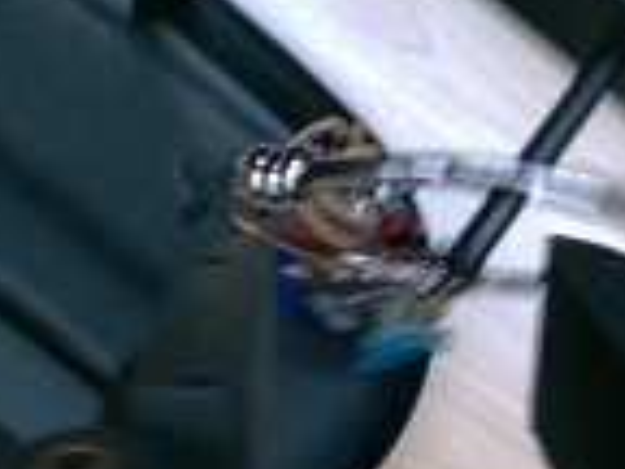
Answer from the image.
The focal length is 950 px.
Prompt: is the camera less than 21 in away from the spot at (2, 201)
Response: yes

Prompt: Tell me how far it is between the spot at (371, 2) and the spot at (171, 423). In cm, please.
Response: Approximately 27.0 cm.

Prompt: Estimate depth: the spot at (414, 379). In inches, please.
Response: Roughly 11.5 in from the viewpoint.

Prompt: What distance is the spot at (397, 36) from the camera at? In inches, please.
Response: The depth is 12.9 in.

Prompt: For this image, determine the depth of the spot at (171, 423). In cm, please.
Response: Approximately 7.5 cm.

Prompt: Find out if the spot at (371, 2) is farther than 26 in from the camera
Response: no

